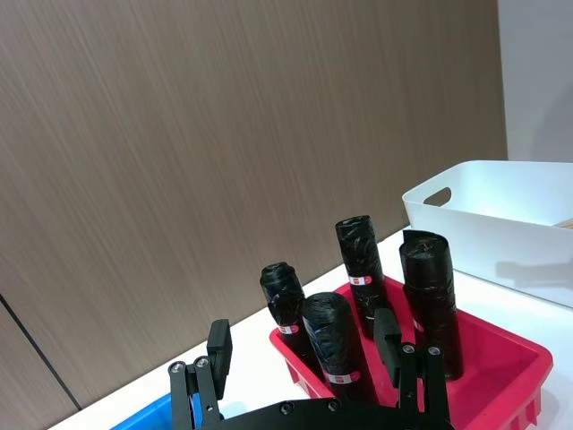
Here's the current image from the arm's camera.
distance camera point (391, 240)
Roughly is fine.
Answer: approximately 28 in
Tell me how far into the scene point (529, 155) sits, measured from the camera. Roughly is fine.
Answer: approximately 32 in
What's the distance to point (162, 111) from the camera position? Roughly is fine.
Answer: approximately 20 in
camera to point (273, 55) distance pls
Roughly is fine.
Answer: approximately 22 in
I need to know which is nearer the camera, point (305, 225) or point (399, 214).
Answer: point (305, 225)
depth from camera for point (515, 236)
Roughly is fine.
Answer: approximately 17 in
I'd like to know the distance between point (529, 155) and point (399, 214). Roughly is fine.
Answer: approximately 14 in
